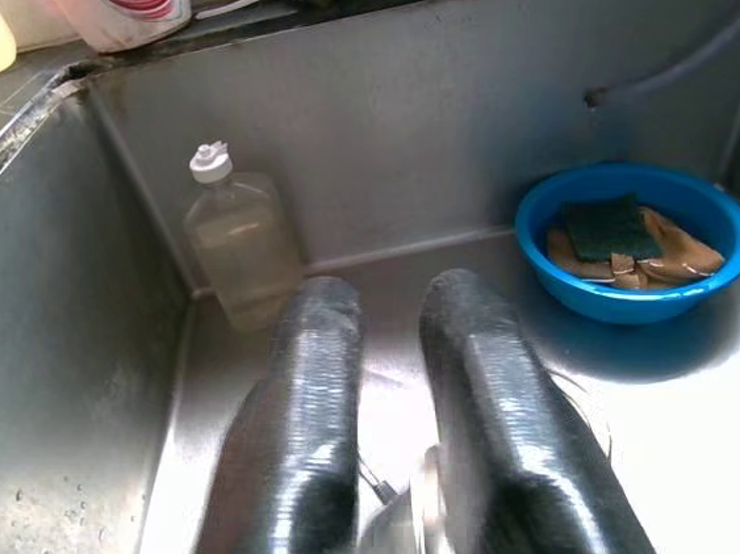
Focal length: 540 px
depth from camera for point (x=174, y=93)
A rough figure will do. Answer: 37 cm
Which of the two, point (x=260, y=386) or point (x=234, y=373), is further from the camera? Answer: point (x=234, y=373)
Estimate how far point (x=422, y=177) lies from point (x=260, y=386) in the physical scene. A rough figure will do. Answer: 39 cm
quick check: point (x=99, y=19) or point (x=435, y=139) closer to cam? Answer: point (x=99, y=19)
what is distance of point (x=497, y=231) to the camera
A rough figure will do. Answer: 48 cm
